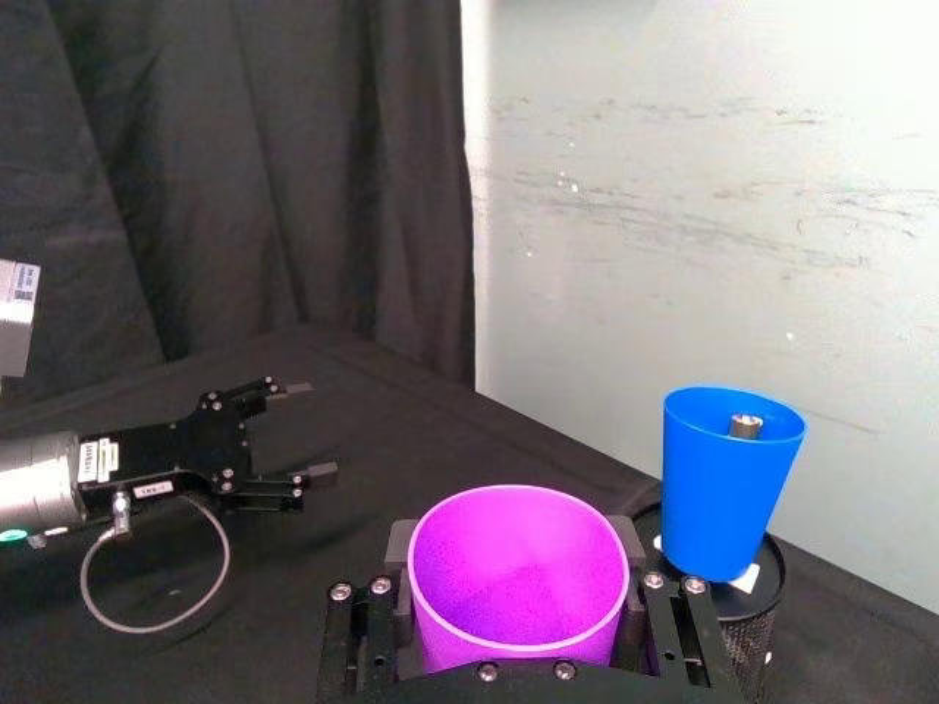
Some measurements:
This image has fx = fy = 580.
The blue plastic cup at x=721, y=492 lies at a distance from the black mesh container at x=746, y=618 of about 6.3 cm.
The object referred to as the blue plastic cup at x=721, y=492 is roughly 9.4 cm long.
